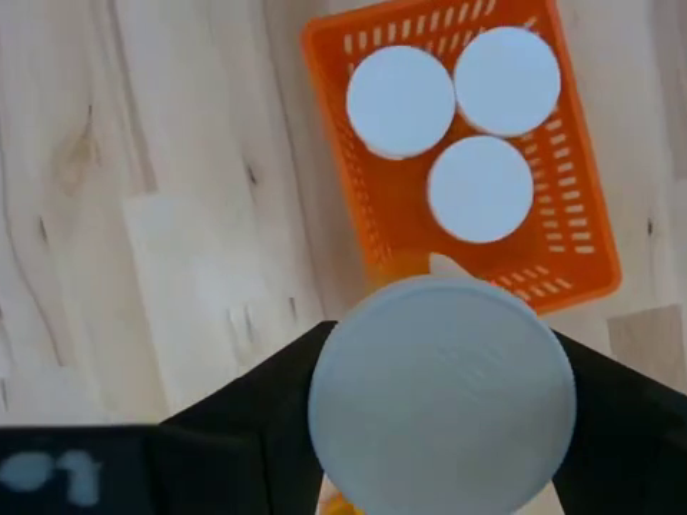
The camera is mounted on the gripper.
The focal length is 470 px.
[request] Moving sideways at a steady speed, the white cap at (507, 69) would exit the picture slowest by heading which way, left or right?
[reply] left
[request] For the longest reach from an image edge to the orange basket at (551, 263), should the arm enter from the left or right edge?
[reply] left
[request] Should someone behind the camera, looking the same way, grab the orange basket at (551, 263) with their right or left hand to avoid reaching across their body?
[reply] right
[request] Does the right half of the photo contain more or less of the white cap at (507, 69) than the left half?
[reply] more
